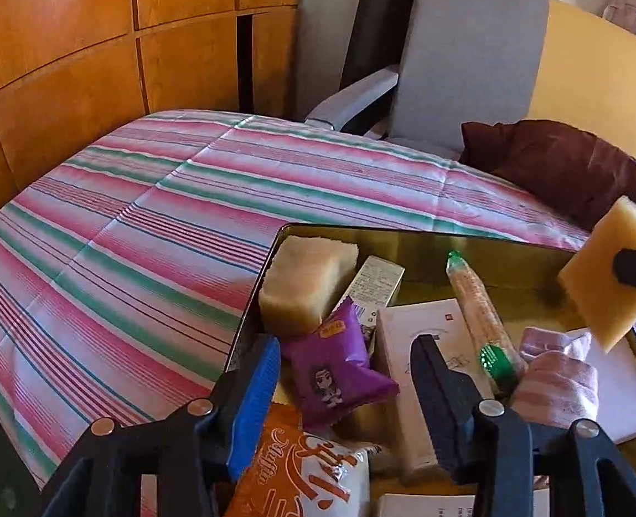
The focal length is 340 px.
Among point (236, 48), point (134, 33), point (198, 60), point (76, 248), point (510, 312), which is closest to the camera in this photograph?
point (510, 312)

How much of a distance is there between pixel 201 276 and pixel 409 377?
0.193 metres

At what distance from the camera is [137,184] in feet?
1.264

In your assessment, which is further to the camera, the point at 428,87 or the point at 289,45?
the point at 289,45

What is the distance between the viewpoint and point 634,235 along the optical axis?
0.388 feet

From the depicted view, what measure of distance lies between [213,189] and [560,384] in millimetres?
374

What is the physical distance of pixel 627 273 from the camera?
118mm

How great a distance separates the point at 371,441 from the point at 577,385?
0.372 feet

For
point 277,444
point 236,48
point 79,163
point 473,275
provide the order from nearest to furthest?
point 277,444 → point 473,275 → point 79,163 → point 236,48

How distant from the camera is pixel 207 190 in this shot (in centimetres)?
37.3

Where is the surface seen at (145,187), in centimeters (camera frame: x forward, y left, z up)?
(38.0, 21.7, 8.7)

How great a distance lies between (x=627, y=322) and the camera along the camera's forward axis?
0.121 metres

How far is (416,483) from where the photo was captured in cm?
13.9

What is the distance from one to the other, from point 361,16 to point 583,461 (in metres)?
1.138

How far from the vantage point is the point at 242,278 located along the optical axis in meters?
0.280

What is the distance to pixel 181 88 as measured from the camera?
30.64 inches

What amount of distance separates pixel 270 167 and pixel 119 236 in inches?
7.86

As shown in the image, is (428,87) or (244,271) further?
(428,87)

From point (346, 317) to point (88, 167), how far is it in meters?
0.480

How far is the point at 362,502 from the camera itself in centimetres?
11.7

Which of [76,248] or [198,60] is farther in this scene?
[198,60]

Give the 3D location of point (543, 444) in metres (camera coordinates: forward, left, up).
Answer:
(0.060, -0.053, -0.046)

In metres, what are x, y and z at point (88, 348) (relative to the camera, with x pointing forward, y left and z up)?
(0.219, 0.184, -0.071)
